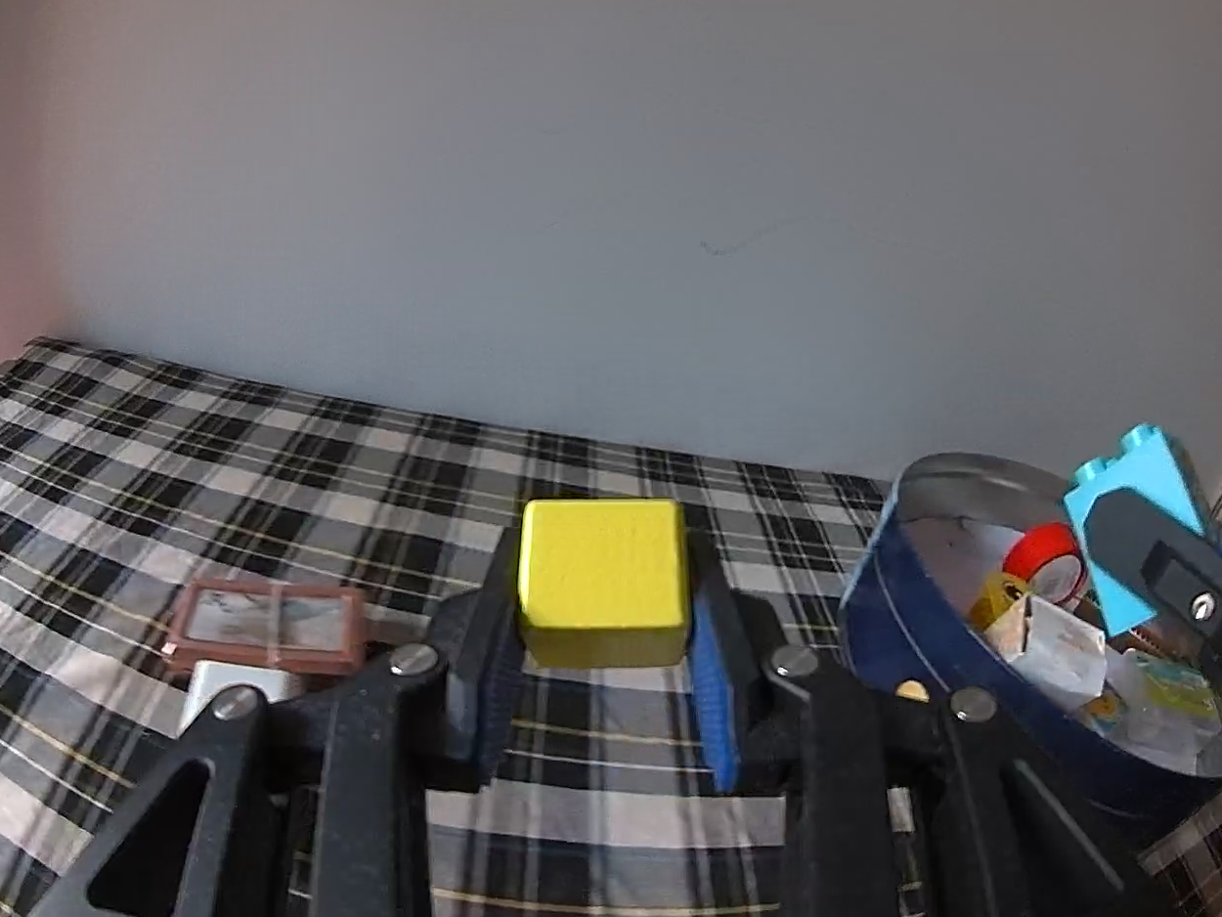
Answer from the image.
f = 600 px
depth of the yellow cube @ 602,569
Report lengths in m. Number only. 0.099
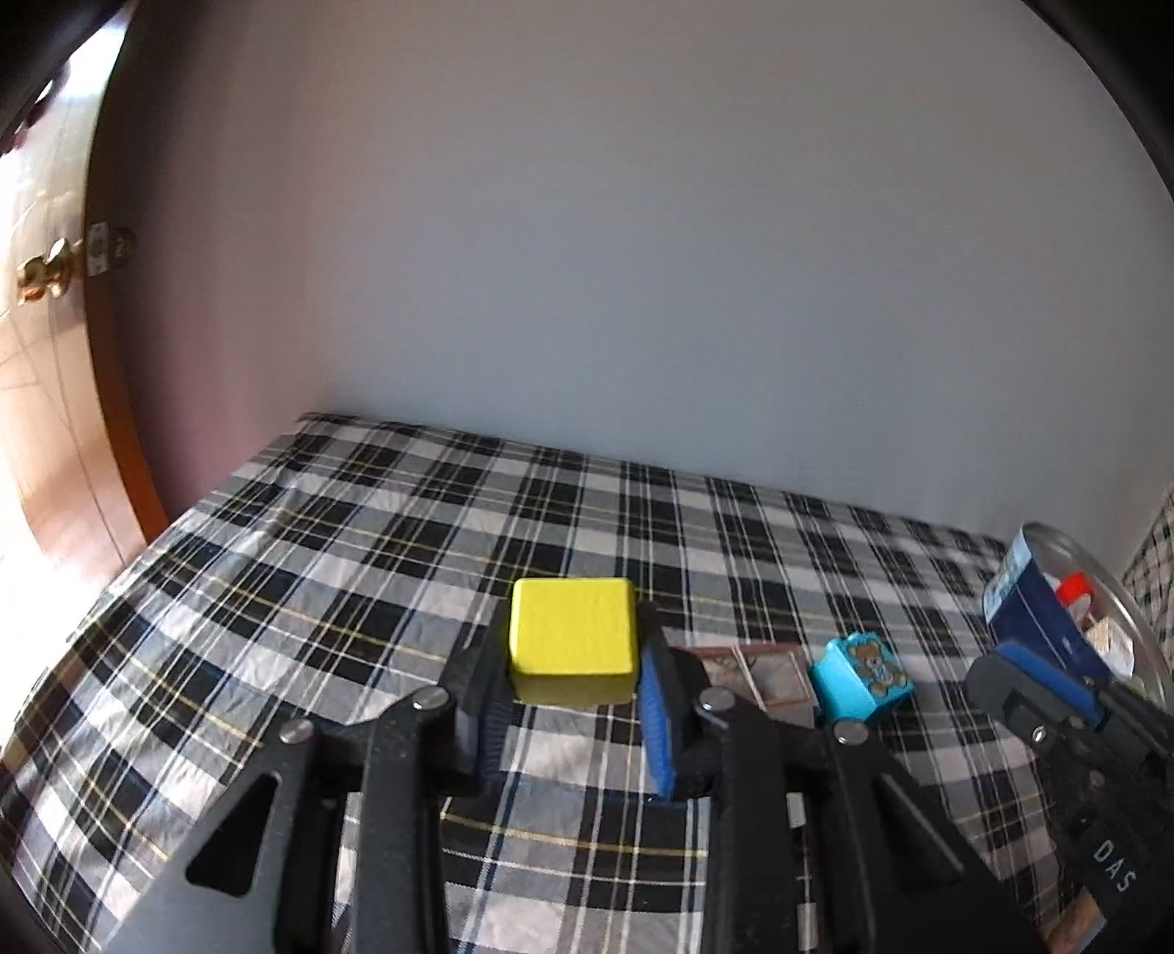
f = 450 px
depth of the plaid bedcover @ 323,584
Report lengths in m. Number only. 0.206
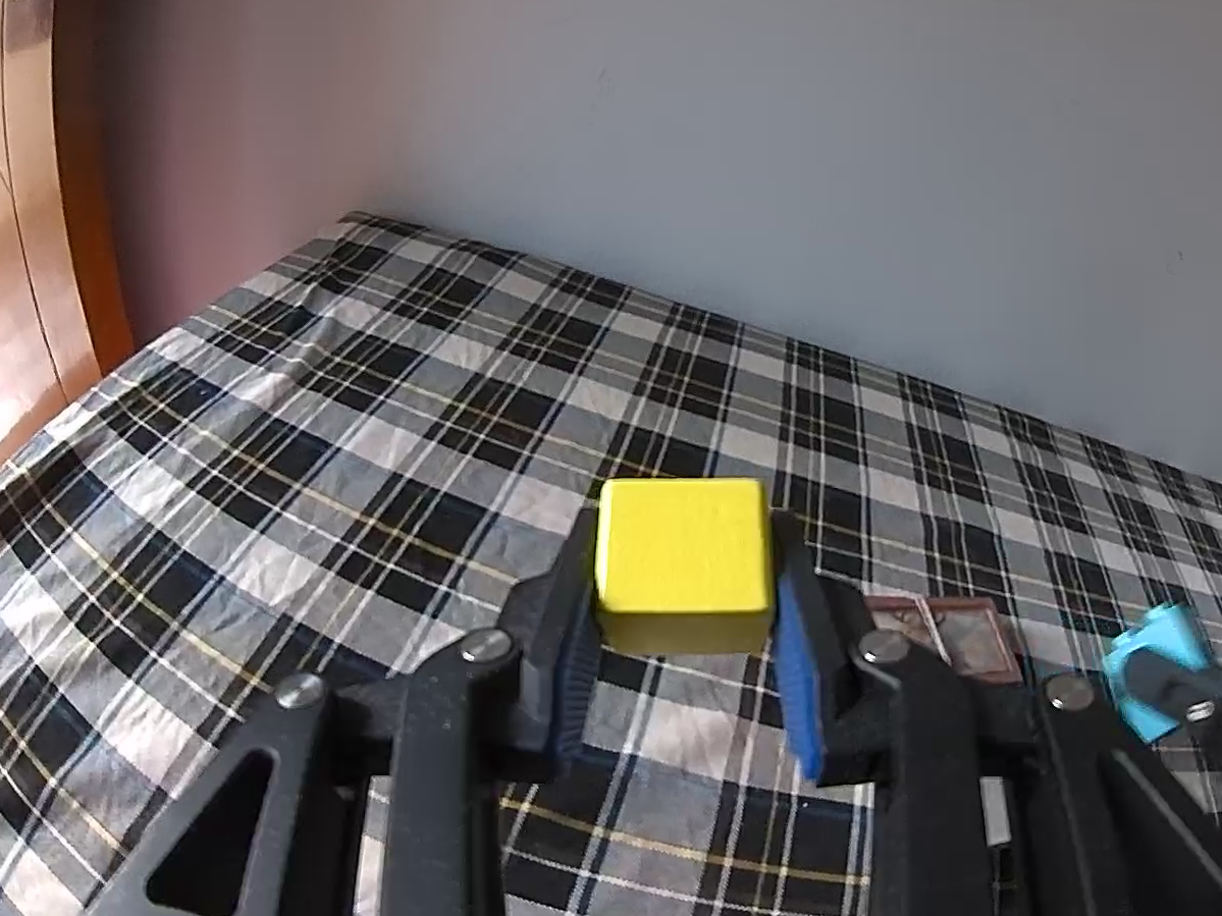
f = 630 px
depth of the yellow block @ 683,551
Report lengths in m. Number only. 0.099
